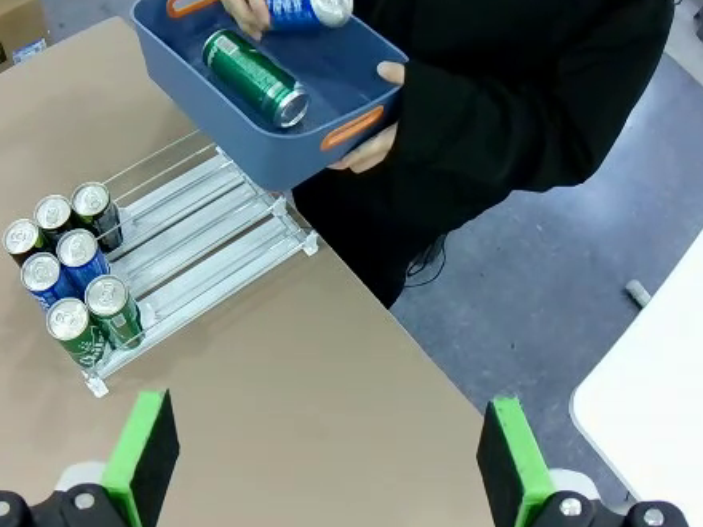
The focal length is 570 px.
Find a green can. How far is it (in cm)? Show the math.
Location: (253, 75)
Edge pixels: (240, 96), (270, 61)
Size in the image = √((270 - 240)² + (96 - 61)²) = 46 px
Actual size ≈ 5.1 cm
Depth = focal length · actual size / size in the image = 570 · 5.1 / 46 = 63.2 cm
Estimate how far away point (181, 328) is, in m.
0.770
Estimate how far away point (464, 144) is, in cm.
59.3
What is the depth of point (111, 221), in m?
0.737
